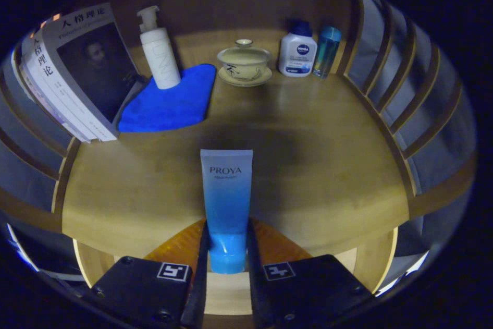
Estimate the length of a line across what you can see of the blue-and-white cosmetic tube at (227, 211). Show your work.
Real span ≈ 3.3 cm
Edges: (205, 211), (249, 212)
Span in the image = sqrt((249 - 205)^2 + (212 - 211)^2) = 44 px
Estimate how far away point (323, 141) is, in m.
0.191
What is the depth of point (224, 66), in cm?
23.1
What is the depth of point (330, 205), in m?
0.147
